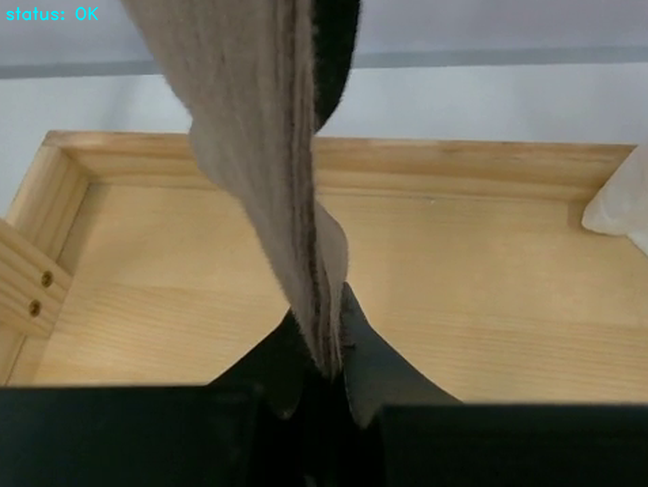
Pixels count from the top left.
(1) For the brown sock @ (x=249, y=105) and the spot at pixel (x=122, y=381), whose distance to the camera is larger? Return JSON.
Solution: {"estimate": "spot at pixel (x=122, y=381)"}
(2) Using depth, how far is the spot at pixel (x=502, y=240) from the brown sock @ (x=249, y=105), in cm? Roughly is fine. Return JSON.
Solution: {"estimate_cm": 32}
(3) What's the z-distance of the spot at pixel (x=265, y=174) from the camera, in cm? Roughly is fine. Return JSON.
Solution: {"estimate_cm": 7}
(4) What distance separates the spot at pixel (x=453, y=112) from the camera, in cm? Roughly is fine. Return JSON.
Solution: {"estimate_cm": 42}
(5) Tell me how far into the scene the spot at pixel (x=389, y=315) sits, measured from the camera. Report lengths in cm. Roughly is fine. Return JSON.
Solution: {"estimate_cm": 34}
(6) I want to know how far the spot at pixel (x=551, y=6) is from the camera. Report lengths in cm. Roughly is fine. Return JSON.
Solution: {"estimate_cm": 42}
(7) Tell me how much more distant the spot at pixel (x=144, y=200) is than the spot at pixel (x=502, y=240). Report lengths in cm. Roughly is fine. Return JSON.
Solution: {"estimate_cm": 5}
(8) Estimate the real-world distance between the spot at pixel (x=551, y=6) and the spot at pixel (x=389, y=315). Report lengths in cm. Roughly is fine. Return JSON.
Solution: {"estimate_cm": 29}
